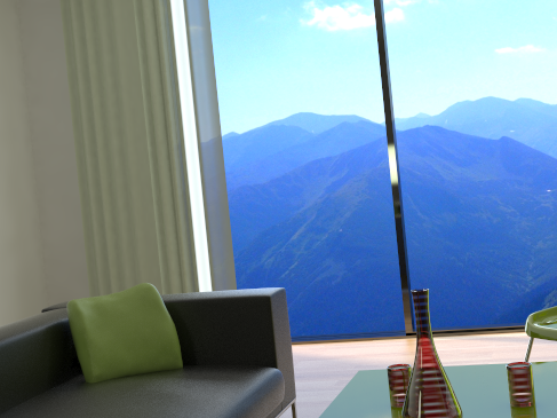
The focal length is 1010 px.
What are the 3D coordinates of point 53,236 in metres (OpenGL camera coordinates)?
(-1.51, -0.18, -6.86)

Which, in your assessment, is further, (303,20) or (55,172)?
(303,20)

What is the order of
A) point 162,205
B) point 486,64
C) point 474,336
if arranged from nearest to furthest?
point 474,336, point 162,205, point 486,64

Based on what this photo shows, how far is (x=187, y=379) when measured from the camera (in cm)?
375

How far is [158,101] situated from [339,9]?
6.32m

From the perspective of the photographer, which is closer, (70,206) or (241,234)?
(70,206)

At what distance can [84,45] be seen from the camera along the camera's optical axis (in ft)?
21.7

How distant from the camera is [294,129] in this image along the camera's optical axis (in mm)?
12414

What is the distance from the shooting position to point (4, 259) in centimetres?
642

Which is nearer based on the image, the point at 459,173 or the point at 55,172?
the point at 55,172

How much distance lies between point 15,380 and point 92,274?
310 cm

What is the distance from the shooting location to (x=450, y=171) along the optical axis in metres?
12.3

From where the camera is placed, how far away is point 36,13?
6.79 meters

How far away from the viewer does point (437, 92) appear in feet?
40.1

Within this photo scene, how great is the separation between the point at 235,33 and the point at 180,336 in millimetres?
8550

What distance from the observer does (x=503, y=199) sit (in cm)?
1213

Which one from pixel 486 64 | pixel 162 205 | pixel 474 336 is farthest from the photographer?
pixel 486 64

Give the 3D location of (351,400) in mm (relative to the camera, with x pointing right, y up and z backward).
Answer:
(237, -617, -3291)

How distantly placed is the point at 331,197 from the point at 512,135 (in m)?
2.32

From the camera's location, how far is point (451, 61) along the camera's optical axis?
40.0 feet

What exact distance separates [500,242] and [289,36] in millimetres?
3577

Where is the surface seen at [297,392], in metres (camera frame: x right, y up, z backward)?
(0.10, -0.91, -5.07)

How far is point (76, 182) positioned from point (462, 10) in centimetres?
677
